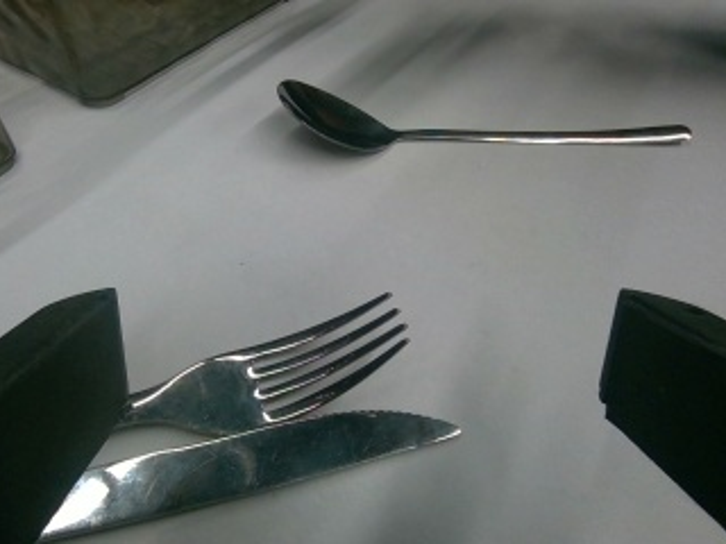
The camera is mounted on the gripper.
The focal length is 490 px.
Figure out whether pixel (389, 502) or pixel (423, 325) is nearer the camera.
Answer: Pixel (389, 502)
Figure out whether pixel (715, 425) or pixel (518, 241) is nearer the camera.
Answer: Pixel (715, 425)
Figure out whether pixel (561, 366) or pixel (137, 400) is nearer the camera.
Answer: Pixel (137, 400)
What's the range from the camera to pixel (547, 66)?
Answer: 0.272 meters
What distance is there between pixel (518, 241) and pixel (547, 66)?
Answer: 0.138 meters
